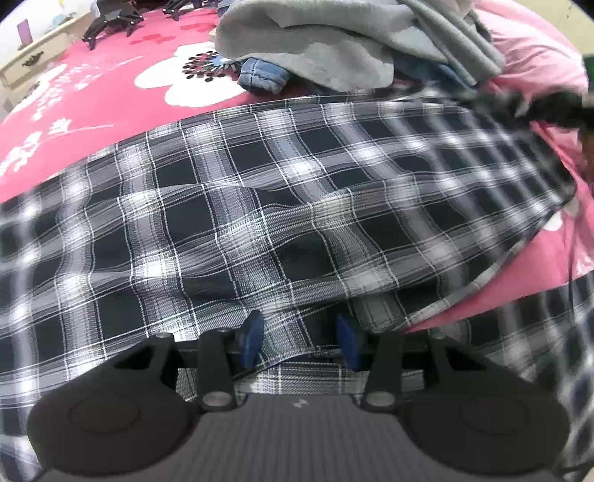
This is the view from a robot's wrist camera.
Of the spot at pixel <379, 171> and the spot at pixel <306, 272>, which is a longer way from the camera?
The spot at pixel <379, 171>

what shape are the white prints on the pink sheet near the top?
They are flower-shaped, with rounded petals around a dark center.

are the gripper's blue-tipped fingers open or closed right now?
open

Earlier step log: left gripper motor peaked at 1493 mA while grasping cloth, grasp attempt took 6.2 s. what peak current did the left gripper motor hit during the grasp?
1493 mA

how much further is the bed near <93, 100> than the plaid shirt near <260, 208> from the cam
I need it in mm. Roughly is fine.
81 mm

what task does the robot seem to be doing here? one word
folding

